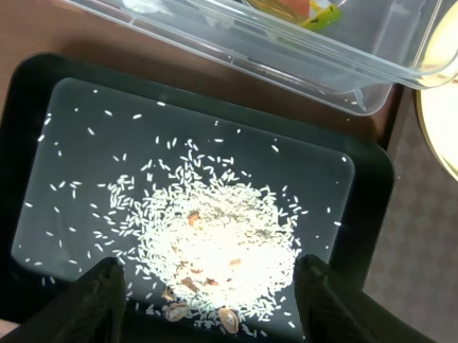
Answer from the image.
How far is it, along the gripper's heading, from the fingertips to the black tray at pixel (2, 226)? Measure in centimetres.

Around 13.9 cm forward.

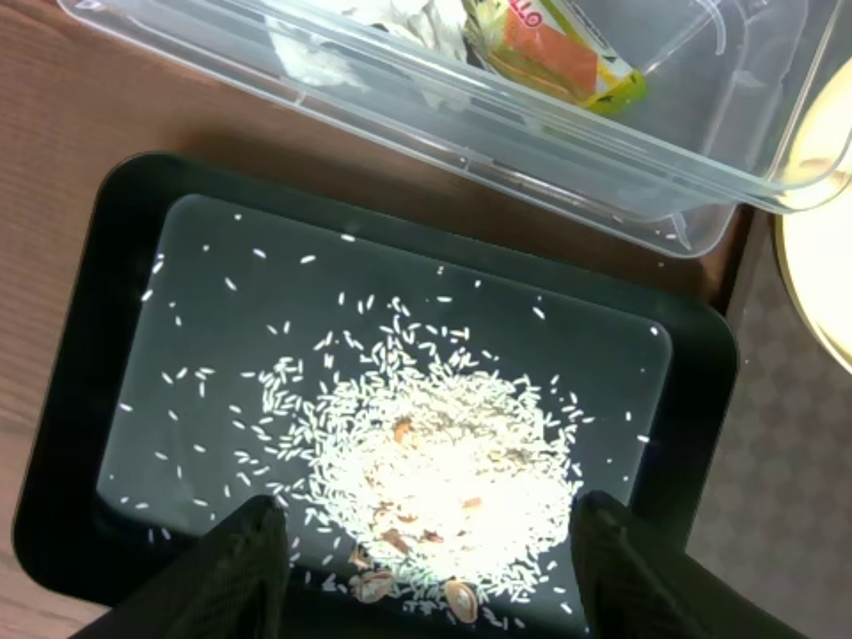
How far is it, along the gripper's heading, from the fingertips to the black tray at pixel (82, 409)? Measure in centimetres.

Around 14.2 cm forward.

